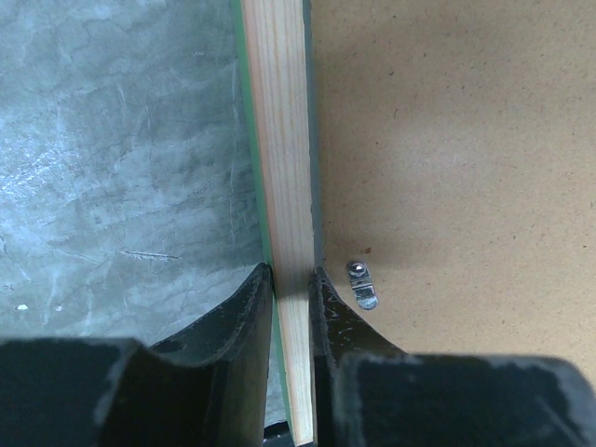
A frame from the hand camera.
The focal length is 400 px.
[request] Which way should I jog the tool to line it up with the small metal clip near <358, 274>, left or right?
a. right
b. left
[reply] a
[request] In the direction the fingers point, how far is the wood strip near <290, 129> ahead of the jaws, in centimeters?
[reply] 1.5 centimeters
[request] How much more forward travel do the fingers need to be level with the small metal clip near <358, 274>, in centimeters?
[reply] 1.5 centimeters
